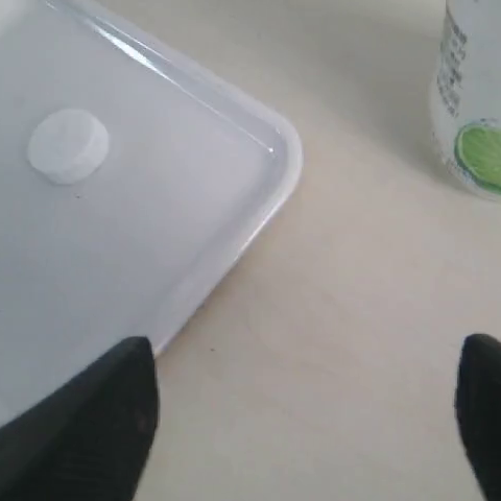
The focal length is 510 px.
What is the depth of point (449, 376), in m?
0.181
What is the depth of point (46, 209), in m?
0.263
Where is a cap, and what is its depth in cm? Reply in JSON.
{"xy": [69, 145], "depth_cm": 26.7}
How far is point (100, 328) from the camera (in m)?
0.230
